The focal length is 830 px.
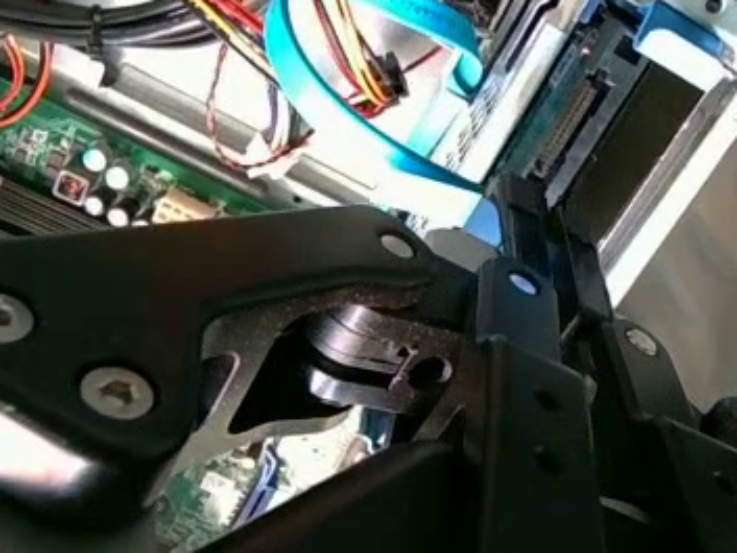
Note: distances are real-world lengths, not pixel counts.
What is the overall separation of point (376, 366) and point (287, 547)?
0.042 metres

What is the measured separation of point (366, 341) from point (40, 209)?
24.4 cm

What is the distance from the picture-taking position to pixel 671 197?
0.164 metres

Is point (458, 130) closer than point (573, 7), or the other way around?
point (573, 7)

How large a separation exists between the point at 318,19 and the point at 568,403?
173 millimetres

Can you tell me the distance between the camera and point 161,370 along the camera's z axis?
77 millimetres

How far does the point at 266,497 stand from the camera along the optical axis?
0.376 metres

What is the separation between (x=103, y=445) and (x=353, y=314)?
0.045m

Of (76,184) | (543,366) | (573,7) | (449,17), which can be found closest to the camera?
(543,366)

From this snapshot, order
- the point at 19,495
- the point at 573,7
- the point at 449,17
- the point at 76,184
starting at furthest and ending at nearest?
the point at 76,184 → the point at 449,17 → the point at 573,7 → the point at 19,495

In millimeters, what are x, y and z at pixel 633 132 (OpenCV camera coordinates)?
(53, -29, 160)

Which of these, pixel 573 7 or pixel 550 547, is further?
pixel 573 7

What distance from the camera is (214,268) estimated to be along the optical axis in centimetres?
9.3

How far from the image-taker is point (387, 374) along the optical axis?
4.44 inches

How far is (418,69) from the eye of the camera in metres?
0.295

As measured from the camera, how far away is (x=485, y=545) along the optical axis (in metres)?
0.070

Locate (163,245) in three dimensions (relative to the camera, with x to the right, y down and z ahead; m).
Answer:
(-0.022, -0.003, 0.094)

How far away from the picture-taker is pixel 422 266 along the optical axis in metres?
0.115

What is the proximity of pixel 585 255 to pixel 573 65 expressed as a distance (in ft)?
0.135

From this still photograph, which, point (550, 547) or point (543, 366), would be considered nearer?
point (550, 547)

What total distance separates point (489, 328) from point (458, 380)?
1.1 cm

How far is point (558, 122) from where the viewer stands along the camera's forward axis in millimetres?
163

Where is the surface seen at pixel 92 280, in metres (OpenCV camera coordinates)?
(-0.026, 0.000, 0.084)
